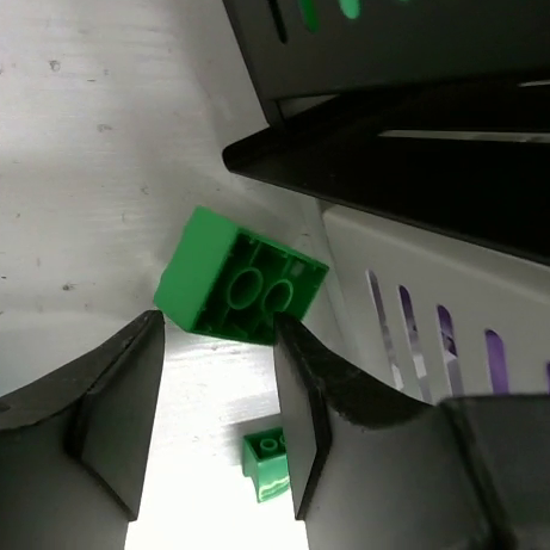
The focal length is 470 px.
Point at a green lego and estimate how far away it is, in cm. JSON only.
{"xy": [228, 276], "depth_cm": 13.2}
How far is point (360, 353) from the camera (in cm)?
15.1
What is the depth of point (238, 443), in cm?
17.9
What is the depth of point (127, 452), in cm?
10.0
